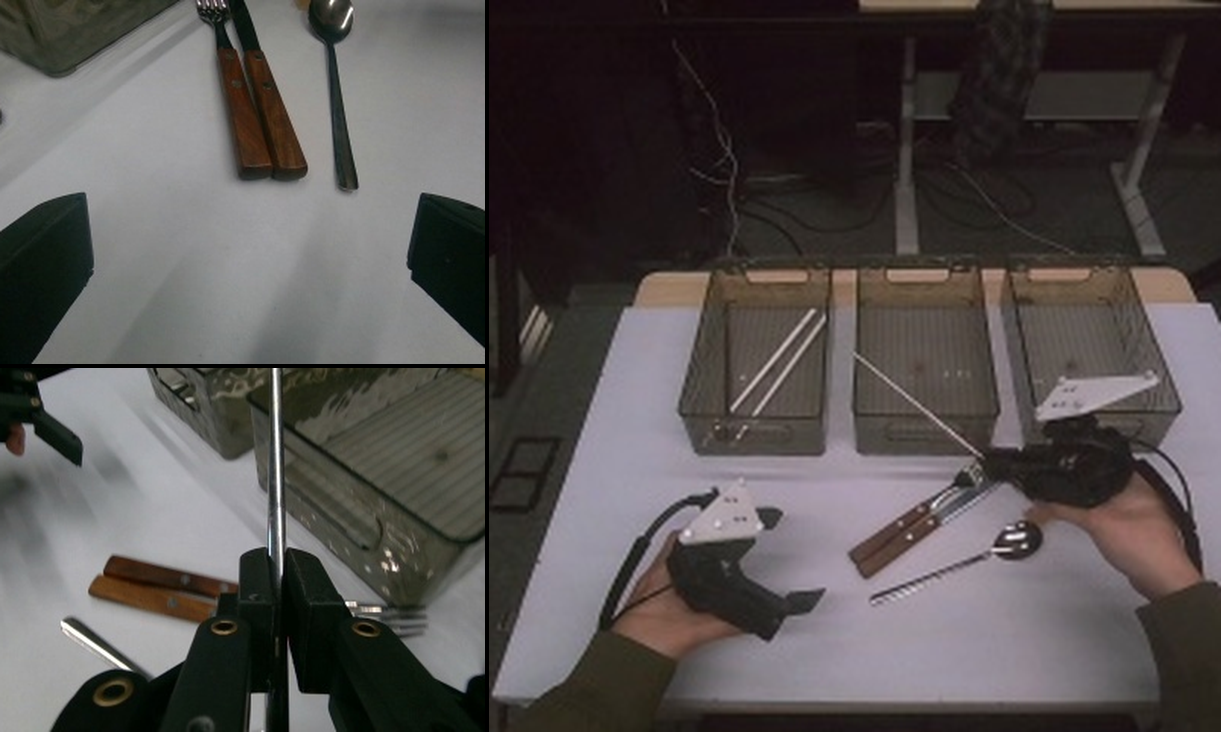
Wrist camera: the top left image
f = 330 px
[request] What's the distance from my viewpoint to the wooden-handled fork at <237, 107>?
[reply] Approximately 17.5 cm
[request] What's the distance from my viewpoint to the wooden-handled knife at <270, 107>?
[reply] Approximately 17.9 cm
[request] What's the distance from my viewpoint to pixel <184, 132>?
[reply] Approximately 17.4 cm
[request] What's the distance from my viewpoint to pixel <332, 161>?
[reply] Approximately 17.6 cm
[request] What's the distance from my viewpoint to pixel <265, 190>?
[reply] Approximately 15.9 cm
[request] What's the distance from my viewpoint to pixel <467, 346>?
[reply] Approximately 13.0 cm
